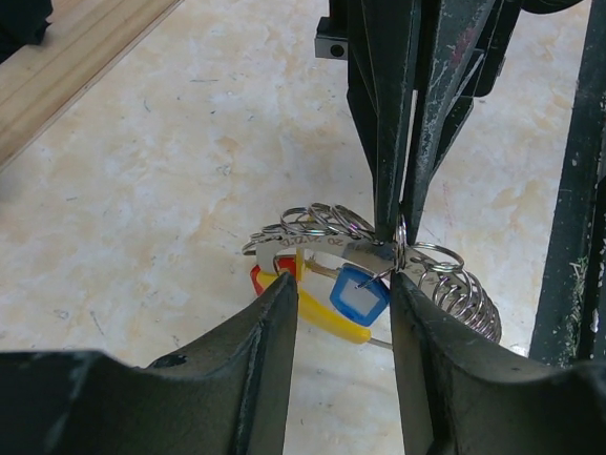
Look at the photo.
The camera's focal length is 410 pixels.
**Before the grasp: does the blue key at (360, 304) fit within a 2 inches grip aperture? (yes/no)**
Yes.

